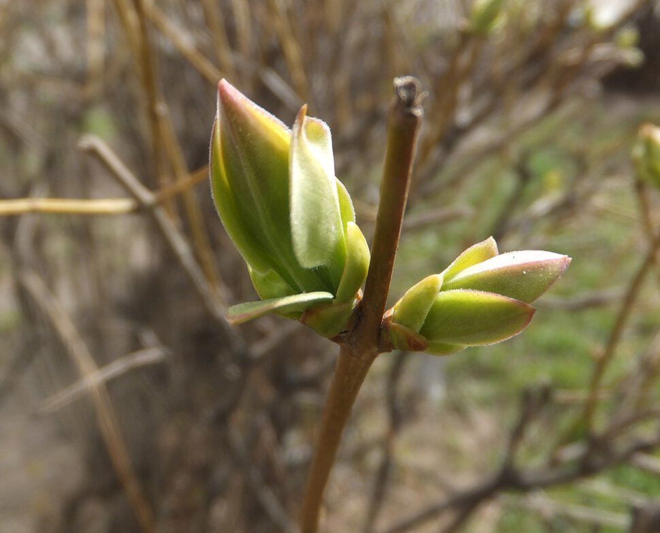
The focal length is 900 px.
distance the brown stem @ x=391, y=207 and the thin dry twig @ x=101, y=377
Tell me briefly.
Approximately 5 in.
Wider than 1 in? I mean the pale green bud sheath @ x=286, y=214. Answer yes or no.
no
Measure the pale green bud sheath @ x=286, y=214 for me, longest side. Tell me briefly.
About 1 in, I think.
Tell me how far into the scene the leaf @ x=315, y=197 sits, measured from the camera. Tell me briefly.
Its depth is about 3 in.
